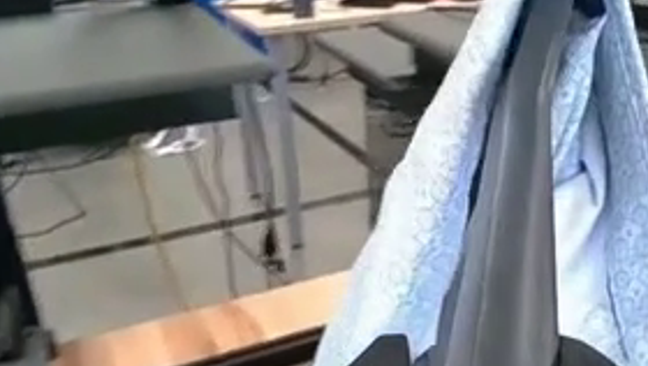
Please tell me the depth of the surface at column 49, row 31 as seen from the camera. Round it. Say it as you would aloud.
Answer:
One hundred five centimetres
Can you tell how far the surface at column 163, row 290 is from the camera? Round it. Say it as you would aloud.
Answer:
Two hundred thirty-three centimetres
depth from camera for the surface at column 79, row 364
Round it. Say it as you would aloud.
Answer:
Sixty-six centimetres
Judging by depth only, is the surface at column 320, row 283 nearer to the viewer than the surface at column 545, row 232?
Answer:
No
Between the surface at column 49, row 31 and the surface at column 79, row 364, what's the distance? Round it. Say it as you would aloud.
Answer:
Fifty-five centimetres
